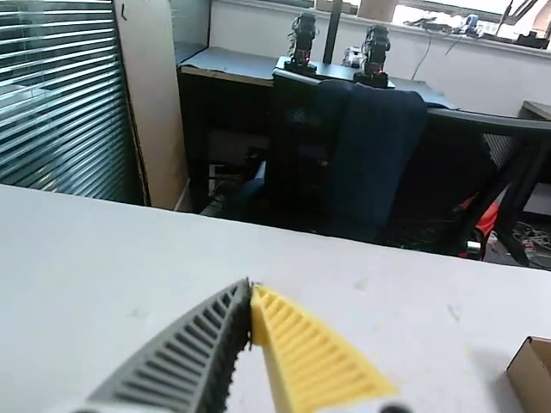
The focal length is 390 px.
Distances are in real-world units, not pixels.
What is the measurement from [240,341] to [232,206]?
30.82 inches

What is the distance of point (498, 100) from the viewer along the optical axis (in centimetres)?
204.2

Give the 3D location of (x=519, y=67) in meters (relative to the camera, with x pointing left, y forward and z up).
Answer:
(-1.228, 1.970, 0.705)

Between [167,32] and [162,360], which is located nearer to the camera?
[162,360]

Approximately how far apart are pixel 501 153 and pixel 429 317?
14.83 inches

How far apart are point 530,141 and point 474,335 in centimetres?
37.4

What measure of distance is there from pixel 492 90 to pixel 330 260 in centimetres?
195.7

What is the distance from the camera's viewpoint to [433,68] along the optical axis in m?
2.00

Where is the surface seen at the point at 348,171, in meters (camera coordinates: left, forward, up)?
(-0.104, 0.567, 0.051)

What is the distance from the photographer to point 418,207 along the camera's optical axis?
764mm

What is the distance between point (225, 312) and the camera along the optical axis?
10.9 cm

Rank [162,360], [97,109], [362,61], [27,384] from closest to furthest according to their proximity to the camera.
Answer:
[162,360] < [27,384] < [97,109] < [362,61]

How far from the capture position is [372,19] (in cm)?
199.6

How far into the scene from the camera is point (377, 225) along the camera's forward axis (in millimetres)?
595

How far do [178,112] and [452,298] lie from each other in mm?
1265

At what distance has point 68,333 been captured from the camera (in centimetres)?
36.2

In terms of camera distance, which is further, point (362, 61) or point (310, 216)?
point (362, 61)

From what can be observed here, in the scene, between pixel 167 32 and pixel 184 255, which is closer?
pixel 184 255

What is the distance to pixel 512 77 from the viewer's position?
6.534 feet

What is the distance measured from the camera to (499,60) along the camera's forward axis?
1.96 metres

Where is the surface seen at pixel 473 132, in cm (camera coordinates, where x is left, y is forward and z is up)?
(-30.6, 60.8, 11.5)

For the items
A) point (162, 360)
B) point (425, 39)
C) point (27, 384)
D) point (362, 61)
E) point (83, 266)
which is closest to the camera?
point (162, 360)

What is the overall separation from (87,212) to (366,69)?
958mm
